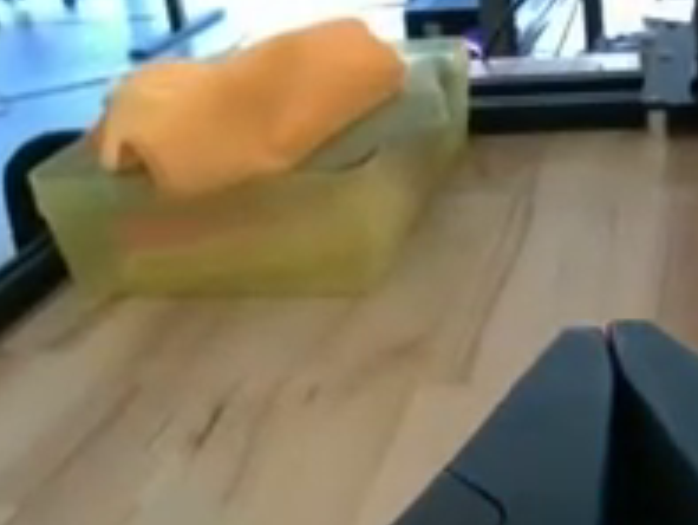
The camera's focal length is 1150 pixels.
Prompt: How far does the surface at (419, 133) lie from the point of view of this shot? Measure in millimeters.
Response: 577

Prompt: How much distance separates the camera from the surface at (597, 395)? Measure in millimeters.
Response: 87

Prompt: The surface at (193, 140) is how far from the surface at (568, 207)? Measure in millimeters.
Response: 213

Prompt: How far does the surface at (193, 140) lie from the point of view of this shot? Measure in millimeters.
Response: 572

